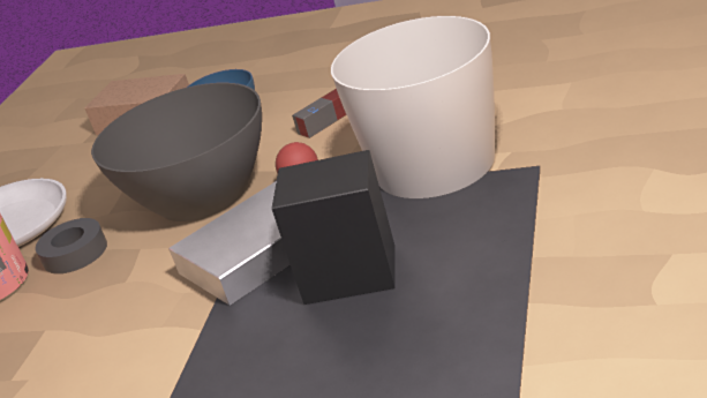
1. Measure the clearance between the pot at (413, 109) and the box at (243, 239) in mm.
~58 millimeters
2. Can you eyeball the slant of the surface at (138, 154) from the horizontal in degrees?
~64°
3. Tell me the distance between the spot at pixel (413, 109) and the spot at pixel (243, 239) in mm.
~172 millimeters
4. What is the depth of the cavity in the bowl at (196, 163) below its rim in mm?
~69 millimeters
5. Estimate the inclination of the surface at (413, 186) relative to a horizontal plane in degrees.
~80°
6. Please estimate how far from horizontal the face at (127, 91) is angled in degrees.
~0°
